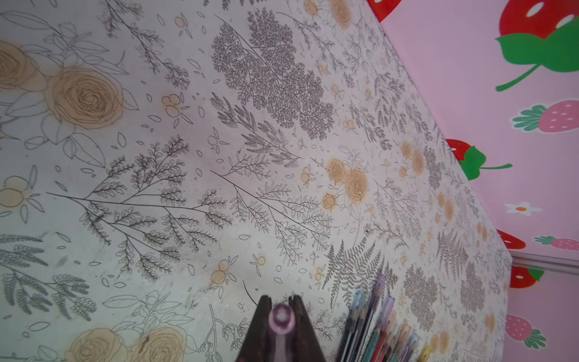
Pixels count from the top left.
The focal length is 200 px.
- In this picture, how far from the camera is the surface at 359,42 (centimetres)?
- Around 30.1 cm.
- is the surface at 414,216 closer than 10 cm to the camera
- No.
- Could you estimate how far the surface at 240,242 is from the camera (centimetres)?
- Around 19.1 cm.
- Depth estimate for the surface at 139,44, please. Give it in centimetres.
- Around 15.9 cm.
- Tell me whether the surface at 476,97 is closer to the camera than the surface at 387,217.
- No.
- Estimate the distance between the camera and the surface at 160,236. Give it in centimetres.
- Around 15.9 cm.
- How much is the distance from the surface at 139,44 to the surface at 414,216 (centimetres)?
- Around 42.4 cm.
